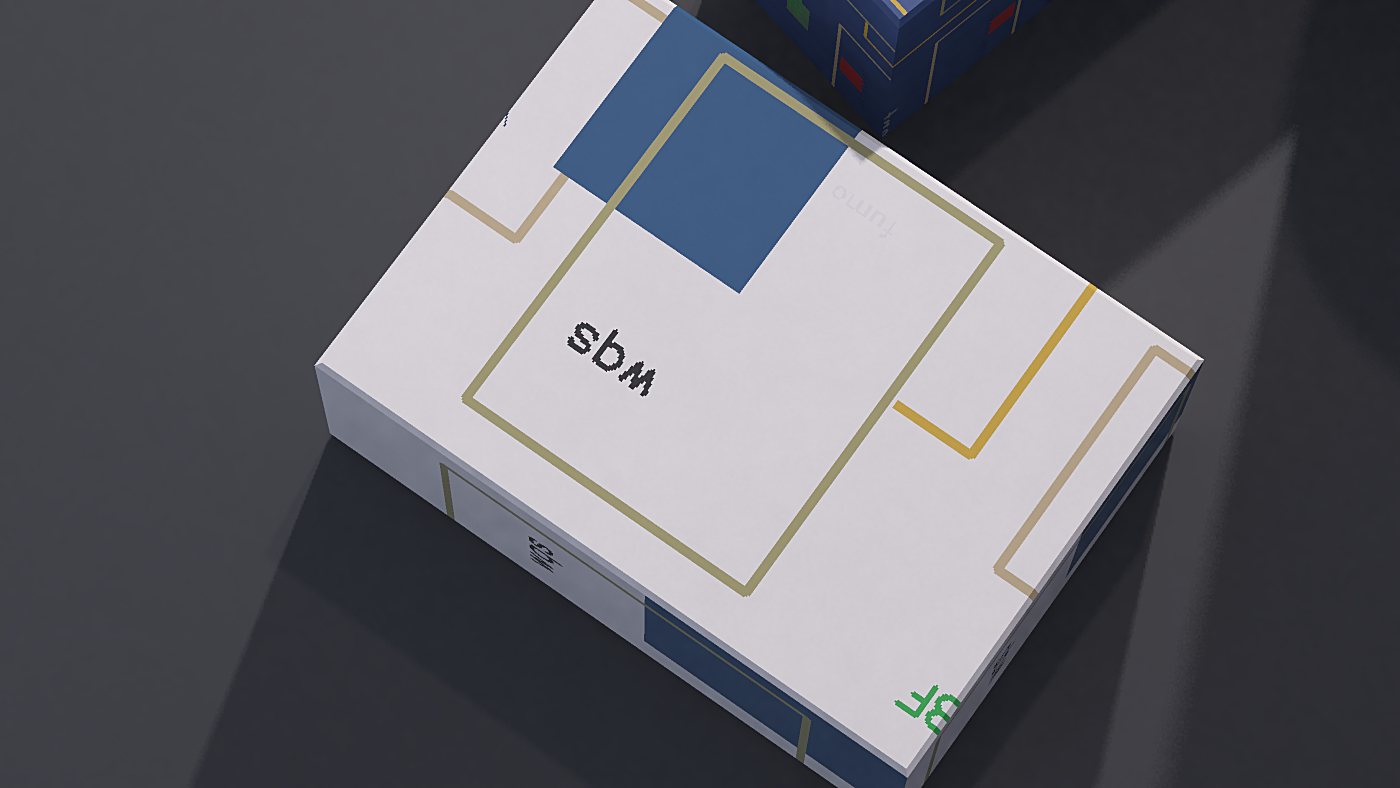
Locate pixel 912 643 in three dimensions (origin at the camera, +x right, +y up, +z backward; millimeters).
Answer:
(29, -35, -655)

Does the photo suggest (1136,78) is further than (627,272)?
Yes

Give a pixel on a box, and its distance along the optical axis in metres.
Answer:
(755, 392), 0.665 metres

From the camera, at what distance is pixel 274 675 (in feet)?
2.27

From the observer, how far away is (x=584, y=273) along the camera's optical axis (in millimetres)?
669

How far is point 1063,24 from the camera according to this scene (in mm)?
720

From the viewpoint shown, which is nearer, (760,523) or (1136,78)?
(760,523)

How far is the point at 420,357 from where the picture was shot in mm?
665

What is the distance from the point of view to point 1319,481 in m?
0.70

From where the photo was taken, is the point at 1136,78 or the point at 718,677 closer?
the point at 718,677

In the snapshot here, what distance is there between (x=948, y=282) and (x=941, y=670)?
0.06 m

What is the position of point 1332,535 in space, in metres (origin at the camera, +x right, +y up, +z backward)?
(0.093, -0.021, -0.699)

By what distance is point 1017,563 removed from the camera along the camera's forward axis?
658mm

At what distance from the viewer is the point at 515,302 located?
668 millimetres

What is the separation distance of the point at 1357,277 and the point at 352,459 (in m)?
0.15

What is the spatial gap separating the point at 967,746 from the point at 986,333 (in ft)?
0.21

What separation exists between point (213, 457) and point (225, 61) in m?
0.06

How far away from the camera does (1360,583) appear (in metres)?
0.70
